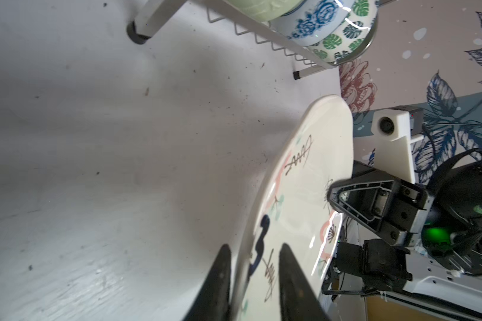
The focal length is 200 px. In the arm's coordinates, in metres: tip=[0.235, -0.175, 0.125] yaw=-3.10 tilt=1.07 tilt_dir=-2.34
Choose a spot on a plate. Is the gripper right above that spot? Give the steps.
Plate: at (294, 217)
Spot straight below the gripper: (139, 223)
Gap right in the image ≈ 0.072 m
Gap up in the image ≈ 0.004 m
Image right, in the arm's axes = (cos(yaw), sin(yaw)) = (cos(-3.10), sin(-3.10)) = (-0.999, -0.042)
Image up, in the arm's axes = (-sin(yaw), cos(yaw)) = (0.042, -0.999)
Move = gap right · image right + gap up · image up = 0.072 · (-0.999, -0.042) + 0.004 · (0.042, -0.999) = (-0.072, -0.007) m
Target = tip + move = (0.235, -0.175) + (-0.072, -0.007) = (0.163, -0.182) m
Length of the move = √((-0.072)² + (-0.007)²) = 0.072 m
Lined up (within 0.02 m)? 0.072 ≥ 0.02, so no
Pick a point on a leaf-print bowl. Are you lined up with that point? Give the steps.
Leaf-print bowl: at (342, 42)
Spot straight below the gripper: (139, 223)
Gap right in the image ≈ 0.195 m
Gap up in the image ≈ 0.206 m
Image right, in the arm's axes = (cos(yaw), sin(yaw)) = (cos(-3.10), sin(-3.10)) = (-0.999, -0.042)
Image up, in the arm's axes = (-sin(yaw), cos(yaw)) = (0.042, -0.999)
Move = gap right · image right + gap up · image up = 0.195 · (-0.999, -0.042) + 0.206 · (0.042, -0.999) = (-0.186, -0.214) m
Target = tip + move = (0.235, -0.175) + (-0.186, -0.214) = (0.049, -0.389) m
Length of the move = √((-0.186)² + (-0.214)²) = 0.284 m
Lined up (within 0.02 m)? 0.284 ≥ 0.02, so no
